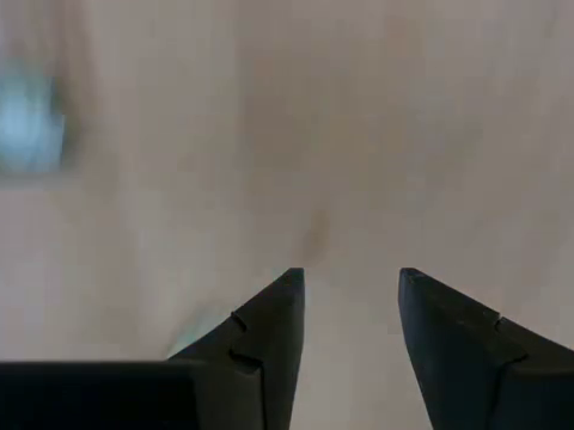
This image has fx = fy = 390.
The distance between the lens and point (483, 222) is 13.5 cm.
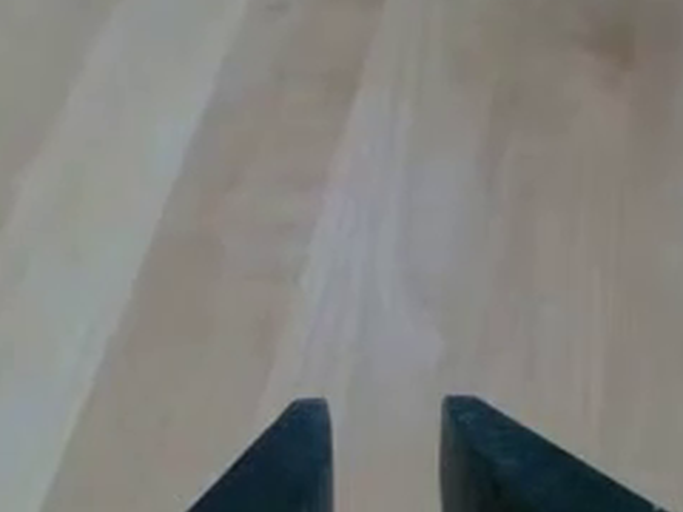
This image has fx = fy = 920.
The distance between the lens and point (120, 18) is 33.2 cm.
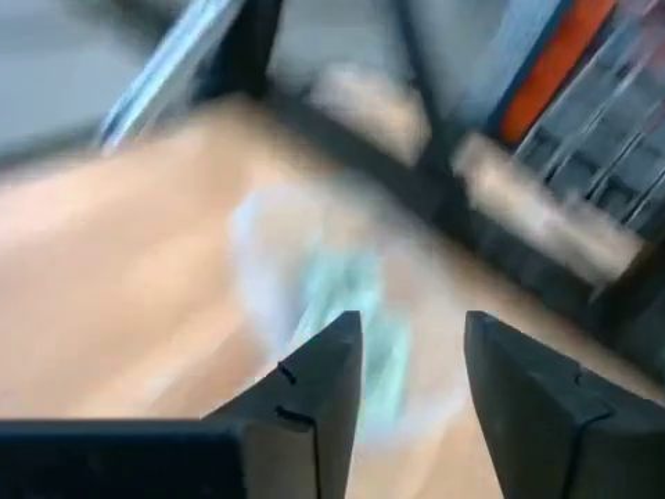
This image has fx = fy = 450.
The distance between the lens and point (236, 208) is 30.1 cm.
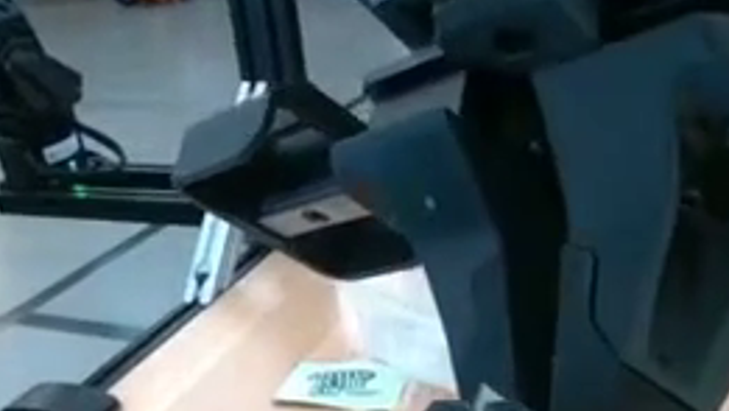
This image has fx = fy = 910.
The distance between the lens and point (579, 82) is 13.3 cm.
